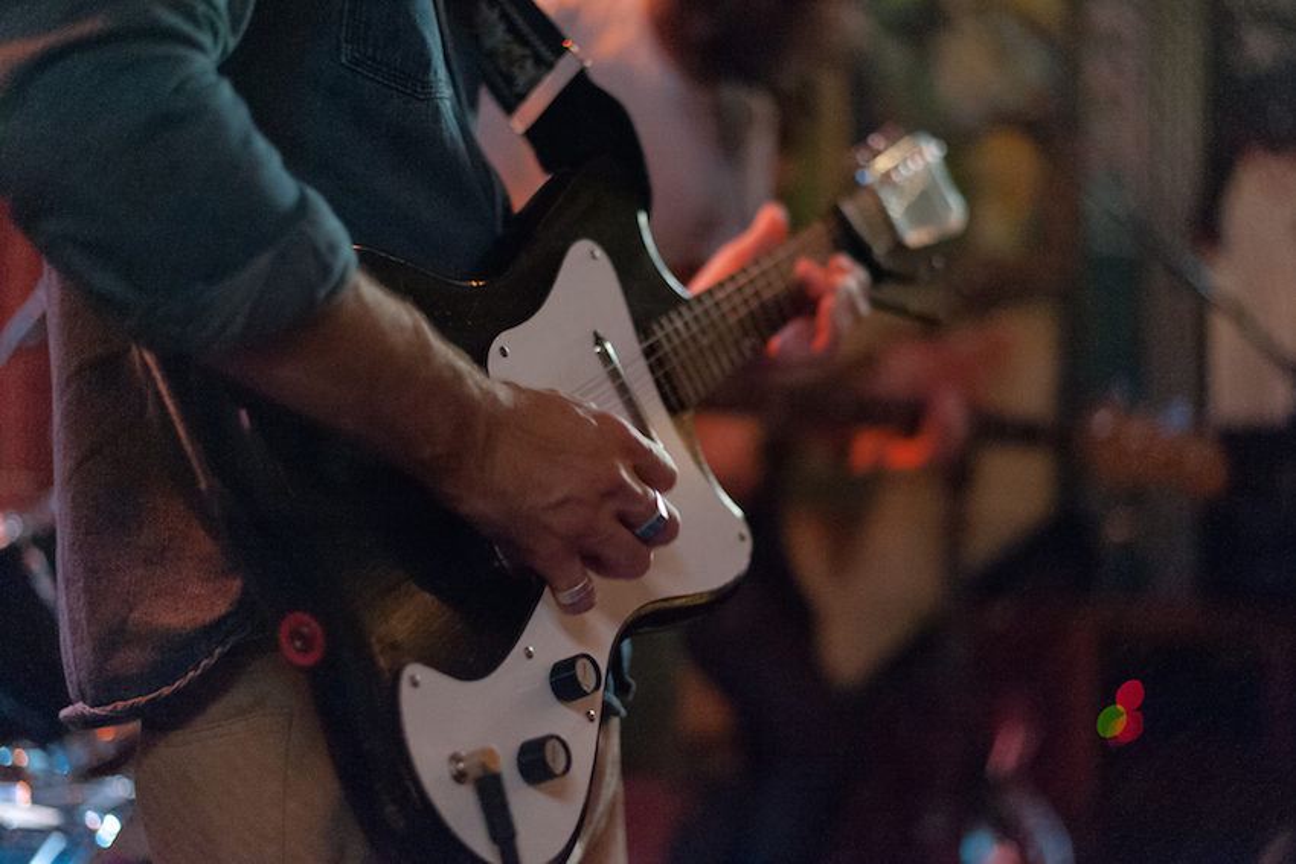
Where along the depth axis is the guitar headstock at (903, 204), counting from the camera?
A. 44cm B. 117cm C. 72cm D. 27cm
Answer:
B
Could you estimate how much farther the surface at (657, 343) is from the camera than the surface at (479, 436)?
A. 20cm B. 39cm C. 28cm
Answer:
A
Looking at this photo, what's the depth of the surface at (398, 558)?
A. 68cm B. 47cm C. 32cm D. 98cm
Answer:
A
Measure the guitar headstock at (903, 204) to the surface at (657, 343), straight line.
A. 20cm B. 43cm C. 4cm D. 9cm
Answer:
B
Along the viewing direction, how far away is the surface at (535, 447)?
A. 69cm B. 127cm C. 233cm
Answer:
A
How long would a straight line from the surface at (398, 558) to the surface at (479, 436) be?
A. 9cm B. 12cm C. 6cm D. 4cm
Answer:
A
